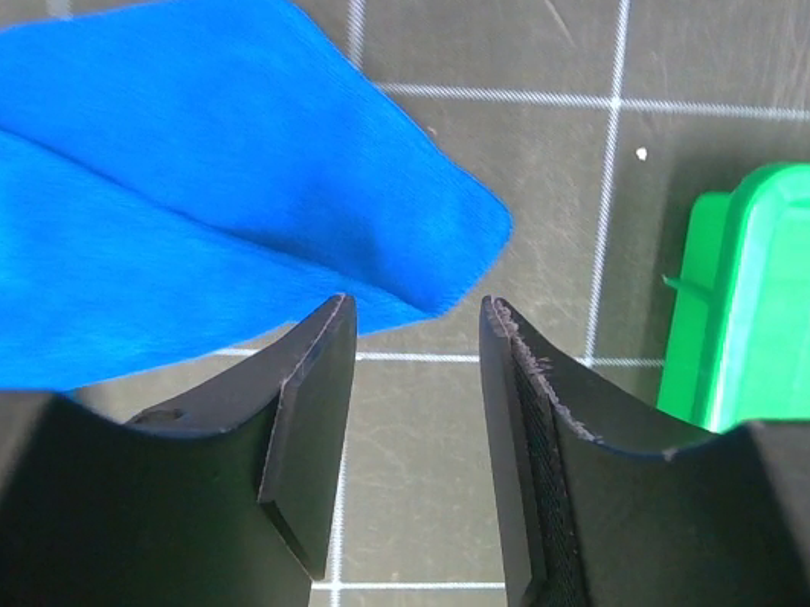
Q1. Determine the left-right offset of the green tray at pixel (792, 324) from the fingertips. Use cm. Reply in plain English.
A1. Should be 16.1 cm right.

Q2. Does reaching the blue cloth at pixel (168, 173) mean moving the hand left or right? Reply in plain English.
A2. Left, judging by the image.

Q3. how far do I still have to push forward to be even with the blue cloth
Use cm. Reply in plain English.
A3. Something like 8.0 cm.

